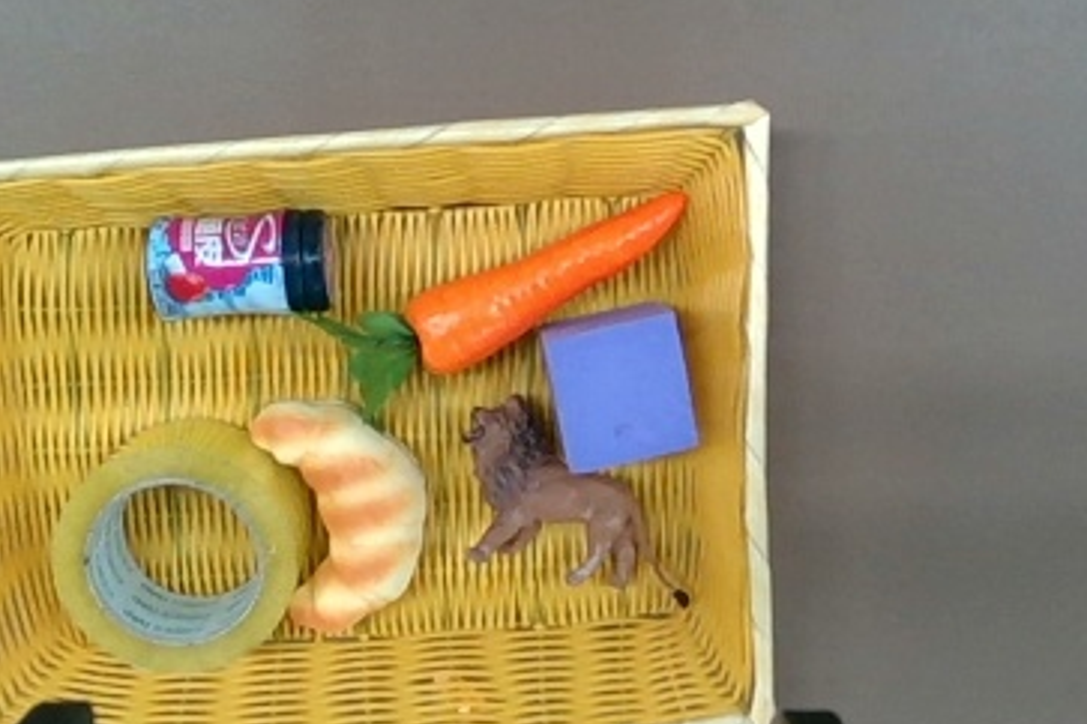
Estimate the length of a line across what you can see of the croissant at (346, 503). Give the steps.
True size ≈ 10.4 cm
Edges: (324, 400), (371, 611)
Apparent size = √((371 − 324)² + (611 − 400)²) = 216 px
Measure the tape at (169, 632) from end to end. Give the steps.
True size ≈ 11.7 cm
Edges: (103, 646), (264, 453)
Apparent size = √((264 − 103)² + (646 − 453)²) = 251 px
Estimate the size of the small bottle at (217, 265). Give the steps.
True size ≈ 8.1 cm
Edges: (145, 269), (330, 259)
Apparent size = √((330 − 145)² + (269 − 259)²) = 185 px
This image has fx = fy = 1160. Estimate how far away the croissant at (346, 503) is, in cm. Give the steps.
Depth = focal length × true size ÷ apparent size = 1160 × 10.4 ÷ 216 = 55.9 cm
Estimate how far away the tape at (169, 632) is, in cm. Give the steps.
Depth = focal length × true size ÷ apparent size = 1160 × 11.7 ÷ 251 = 54.1 cm
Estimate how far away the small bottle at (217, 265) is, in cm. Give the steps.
Depth = focal length × true size ÷ apparent size = 1160 × 8.1 ÷ 185 = 50.8 cm
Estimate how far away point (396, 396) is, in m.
0.571
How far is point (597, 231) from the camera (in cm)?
53.8
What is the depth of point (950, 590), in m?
0.595
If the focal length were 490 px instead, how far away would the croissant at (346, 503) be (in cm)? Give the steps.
Depth = focal length × true size ÷ apparent size = 490 × 10.4 ÷ 216 = 23.6 cm
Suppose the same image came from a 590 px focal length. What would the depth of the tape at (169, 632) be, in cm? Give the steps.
Depth = focal length × true size ÷ apparent size = 590 × 11.7 ÷ 251 = 27.5 cm
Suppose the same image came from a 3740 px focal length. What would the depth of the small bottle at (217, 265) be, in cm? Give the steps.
Depth = focal length × true size ÷ apparent size = 3740 × 8.1 ÷ 185 = 163.8 cm
